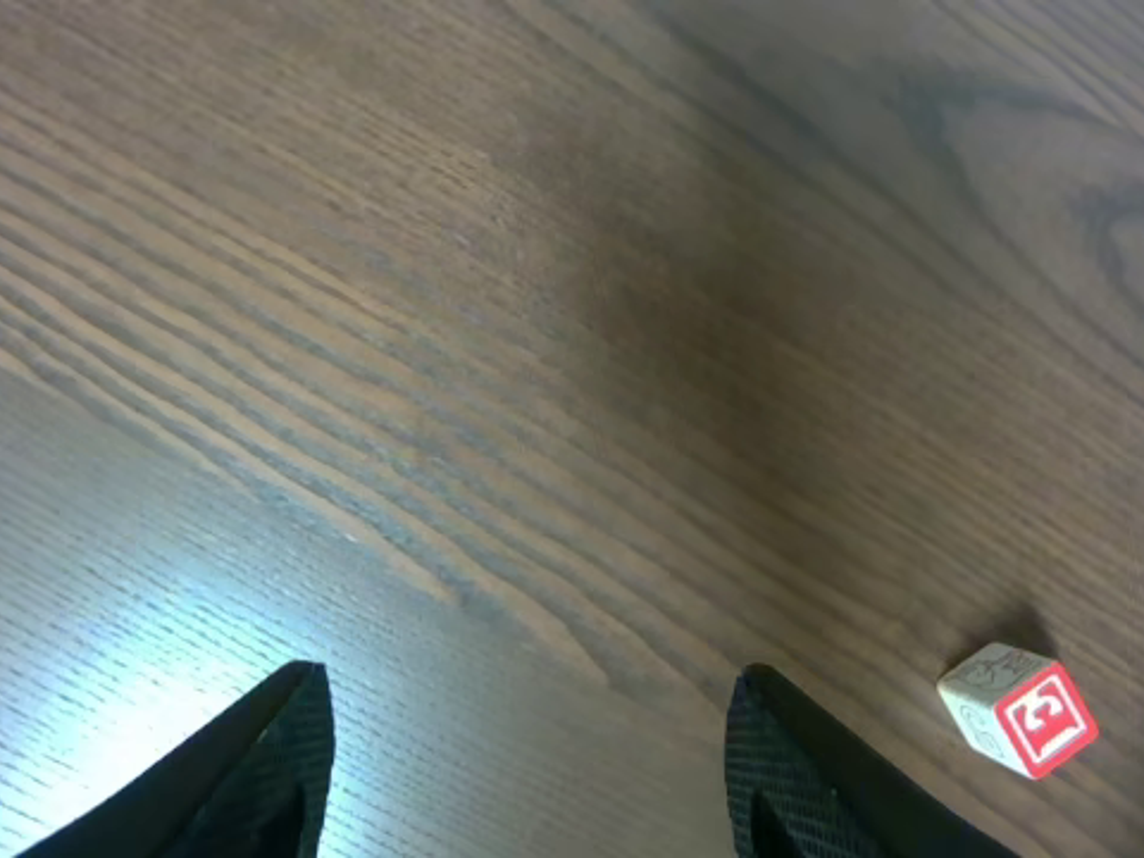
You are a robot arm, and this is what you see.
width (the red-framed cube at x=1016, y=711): 0.042m
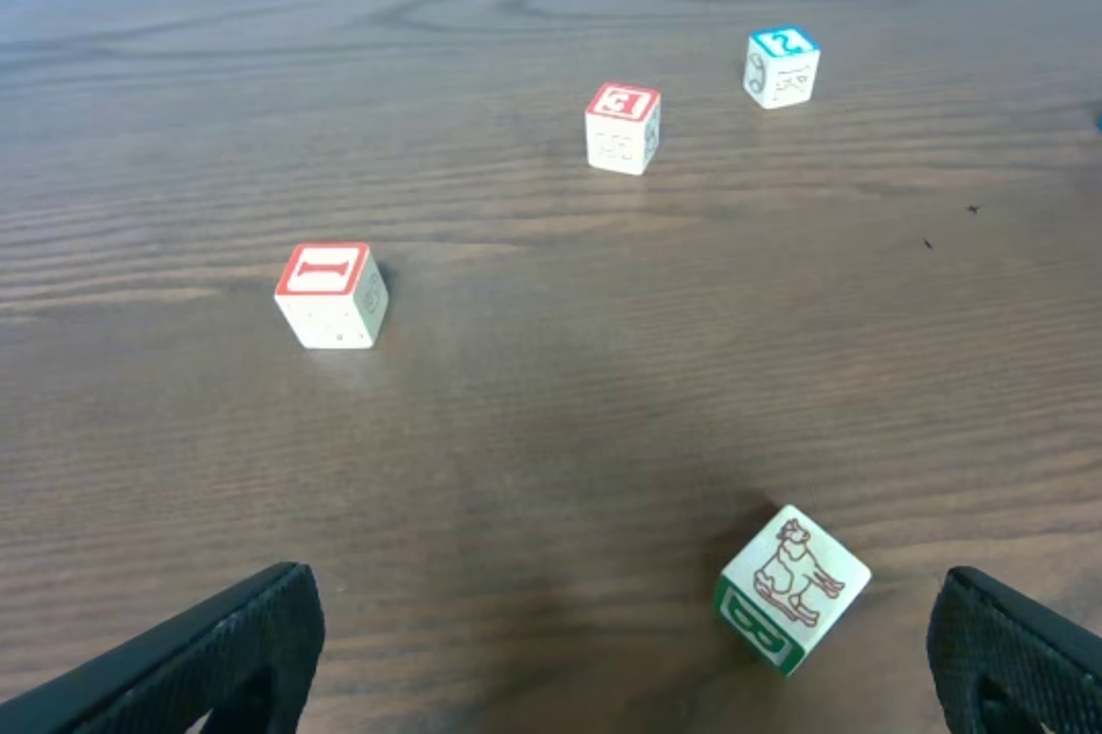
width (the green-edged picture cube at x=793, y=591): 0.038m
